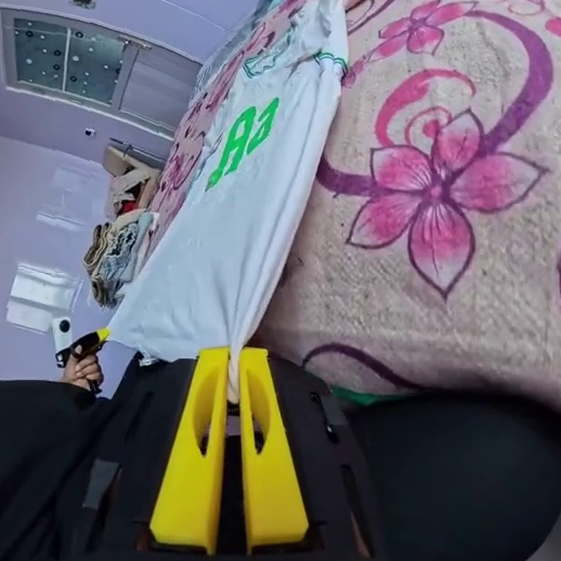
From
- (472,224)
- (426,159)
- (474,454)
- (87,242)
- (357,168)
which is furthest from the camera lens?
(87,242)

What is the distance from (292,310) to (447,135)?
199 mm

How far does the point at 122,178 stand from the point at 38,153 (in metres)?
1.019

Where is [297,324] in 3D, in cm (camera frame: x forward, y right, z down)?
(29.0, 1.6, 4.1)

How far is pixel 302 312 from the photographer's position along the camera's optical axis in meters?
0.283

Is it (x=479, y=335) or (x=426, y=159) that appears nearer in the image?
(x=479, y=335)

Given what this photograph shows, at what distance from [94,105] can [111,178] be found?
936 millimetres

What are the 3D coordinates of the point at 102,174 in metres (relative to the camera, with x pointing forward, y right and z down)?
(2.781, -1.769, -1.182)

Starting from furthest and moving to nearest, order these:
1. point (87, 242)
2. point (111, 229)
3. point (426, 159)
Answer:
point (87, 242)
point (111, 229)
point (426, 159)

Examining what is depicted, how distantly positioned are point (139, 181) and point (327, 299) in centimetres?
276.2

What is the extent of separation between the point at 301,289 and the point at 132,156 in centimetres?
284.6

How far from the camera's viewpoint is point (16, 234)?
220.2 cm

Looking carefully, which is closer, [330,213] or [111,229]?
[330,213]

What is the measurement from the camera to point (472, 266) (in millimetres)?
162

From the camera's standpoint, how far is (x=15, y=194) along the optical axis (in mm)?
2222

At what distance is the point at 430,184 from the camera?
0.655 feet

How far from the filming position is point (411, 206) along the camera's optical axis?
20.6 centimetres

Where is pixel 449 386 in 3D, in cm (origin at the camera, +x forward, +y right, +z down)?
(17.5, 11.1, 6.1)

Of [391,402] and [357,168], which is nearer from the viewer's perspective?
[391,402]

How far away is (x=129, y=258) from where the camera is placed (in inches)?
36.55

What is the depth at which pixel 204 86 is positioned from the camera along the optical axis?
4.211 feet

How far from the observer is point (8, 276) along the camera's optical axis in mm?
2107

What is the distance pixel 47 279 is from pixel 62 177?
106.3 cm
